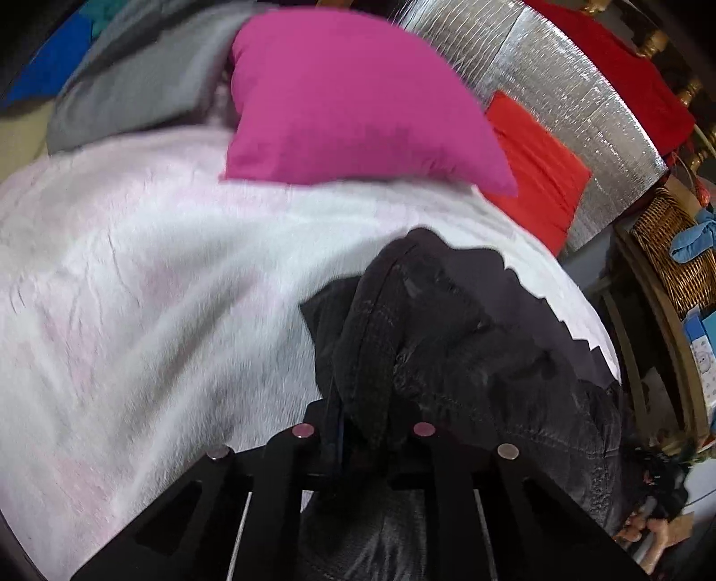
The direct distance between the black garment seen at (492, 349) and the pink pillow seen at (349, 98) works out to 26.6 centimetres.
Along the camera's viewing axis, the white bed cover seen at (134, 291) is 14.0 centimetres out.
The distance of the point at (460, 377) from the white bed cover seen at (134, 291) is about 22.4 centimetres.
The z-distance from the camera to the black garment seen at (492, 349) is 18.4 centimetres.
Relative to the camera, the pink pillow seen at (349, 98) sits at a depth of 21.8 centimetres.
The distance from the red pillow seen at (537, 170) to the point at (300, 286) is 75.0 centimetres.
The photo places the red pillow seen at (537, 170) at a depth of 57.2 centimetres.
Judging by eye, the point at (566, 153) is 56.4 centimetres from the camera.
